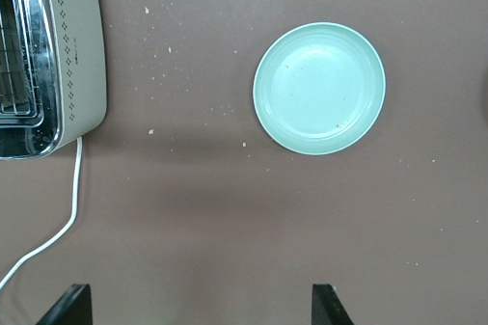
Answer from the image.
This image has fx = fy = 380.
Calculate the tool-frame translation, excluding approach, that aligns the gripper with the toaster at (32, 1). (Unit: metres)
Left by 0.192 m, then up by 0.197 m
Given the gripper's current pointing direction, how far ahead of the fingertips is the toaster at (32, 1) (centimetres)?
23.7 cm
